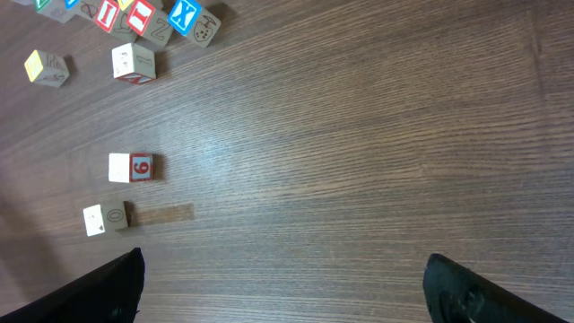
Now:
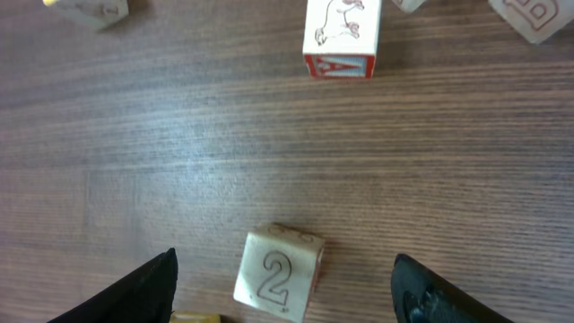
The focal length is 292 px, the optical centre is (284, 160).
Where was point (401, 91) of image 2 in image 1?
[167, 81]
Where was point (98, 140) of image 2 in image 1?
[68, 138]
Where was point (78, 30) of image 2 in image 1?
[52, 89]
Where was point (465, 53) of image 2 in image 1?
[185, 57]
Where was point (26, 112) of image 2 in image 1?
[39, 134]
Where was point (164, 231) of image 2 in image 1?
[99, 171]
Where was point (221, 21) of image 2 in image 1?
[103, 68]
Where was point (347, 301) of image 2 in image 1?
[164, 178]
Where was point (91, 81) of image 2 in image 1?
[61, 111]
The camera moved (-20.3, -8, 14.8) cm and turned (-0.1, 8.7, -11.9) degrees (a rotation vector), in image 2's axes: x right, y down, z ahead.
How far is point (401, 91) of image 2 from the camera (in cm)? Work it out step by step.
In image 1: (167, 81)
Lens distortion: small
Without the rotation = (167, 81) rotated by (0.1, -8.7, 11.9) degrees = (133, 46)
Parallax in x = 133 − 401 = -268 px
Pixels from centre = 133 − 284 = -151 px
Depth = (focal length × move right − pixels from centre × move ahead) / parallax = (292 × (-20.3) − (-151) × 14.8) / (-268) = (-5927.6 − (-2234.8)) / (-268) = -3692.8 / (-268) = 13.8 cm
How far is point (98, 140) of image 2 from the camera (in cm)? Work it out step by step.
In image 1: (68, 138)
Lens distortion: small
Without the rotation = (68, 138) rotated by (0.1, -8.7, 11.9) degrees = (1, 79)
Parallax in x = 1 − 98 = -97 px
Pixels from centre = 1 − 284 = -283 px
Depth = (focal length × move right − pixels from centre × move ahead) / parallax = (292 × (-20.3) − (-283) × 14.8) / (-97) = (-5927.6 − (-4188.4)) / (-97) = -1739.2 / (-97) = 17.9 cm
